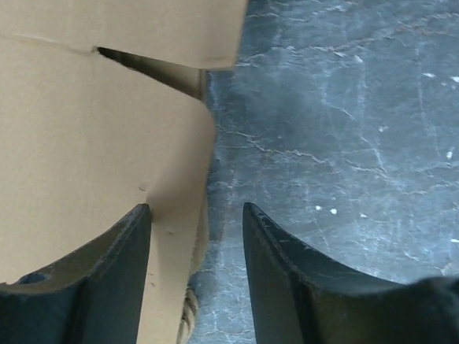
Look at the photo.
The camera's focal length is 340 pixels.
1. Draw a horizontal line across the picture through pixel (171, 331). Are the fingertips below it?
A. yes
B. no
B
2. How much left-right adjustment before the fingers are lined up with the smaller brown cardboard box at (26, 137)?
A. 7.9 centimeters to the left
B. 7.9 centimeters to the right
A
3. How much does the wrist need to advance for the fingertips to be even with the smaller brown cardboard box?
3.3 centimeters
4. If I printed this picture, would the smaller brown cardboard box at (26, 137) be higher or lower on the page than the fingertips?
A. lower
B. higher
B
